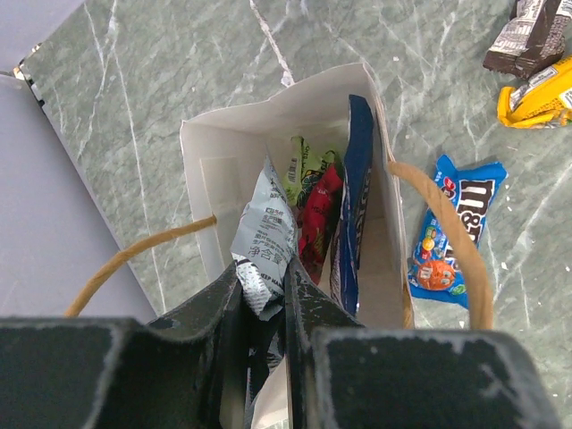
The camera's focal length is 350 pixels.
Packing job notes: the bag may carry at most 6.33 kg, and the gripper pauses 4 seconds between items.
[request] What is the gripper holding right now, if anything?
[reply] A shiny silvery packet
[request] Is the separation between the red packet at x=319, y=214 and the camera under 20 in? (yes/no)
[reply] yes
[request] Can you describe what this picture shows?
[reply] A black gripper holds a shiny silvery packet over an open white bag with colourful packets inside, while more snack packets lie on a grey marble-patterned surface.
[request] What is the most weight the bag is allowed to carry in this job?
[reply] 6.33 kg
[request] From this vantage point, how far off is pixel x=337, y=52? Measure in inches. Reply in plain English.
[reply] I'd estimate 12.8 in.
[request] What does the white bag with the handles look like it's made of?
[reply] Paper
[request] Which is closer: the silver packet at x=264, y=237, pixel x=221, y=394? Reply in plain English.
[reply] I'd say pixel x=221, y=394.
